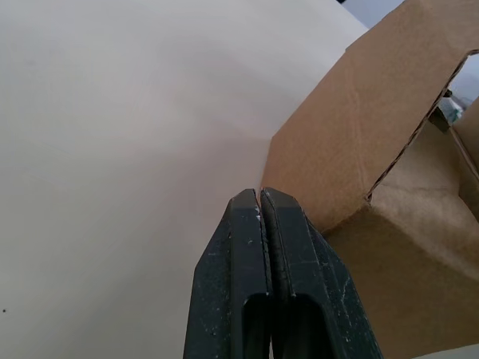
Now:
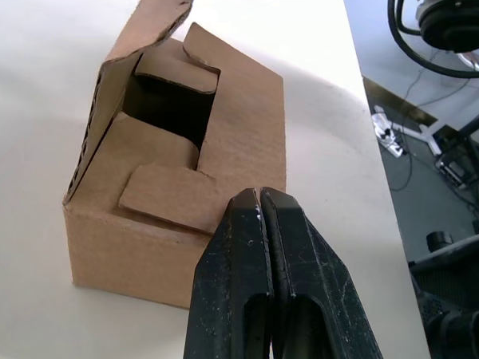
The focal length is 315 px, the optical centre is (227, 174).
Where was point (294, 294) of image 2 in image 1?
on the gripper
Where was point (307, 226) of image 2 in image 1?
on the gripper
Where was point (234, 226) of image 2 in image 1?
on the gripper
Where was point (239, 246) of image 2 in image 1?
on the gripper
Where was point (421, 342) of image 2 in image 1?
out of view
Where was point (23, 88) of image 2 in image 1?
[169, 72]
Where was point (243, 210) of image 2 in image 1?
on the gripper
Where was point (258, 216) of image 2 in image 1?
on the gripper
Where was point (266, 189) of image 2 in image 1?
on the gripper
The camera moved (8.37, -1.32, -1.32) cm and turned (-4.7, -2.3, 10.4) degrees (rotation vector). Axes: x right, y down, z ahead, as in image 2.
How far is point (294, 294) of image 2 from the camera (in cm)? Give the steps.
In image 1: it moves with the camera, so can't triangulate
Depth by eye: about 5.6 cm
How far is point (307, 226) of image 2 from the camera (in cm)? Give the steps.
In image 1: it moves with the camera, so can't triangulate
Depth by eye: about 7.1 cm
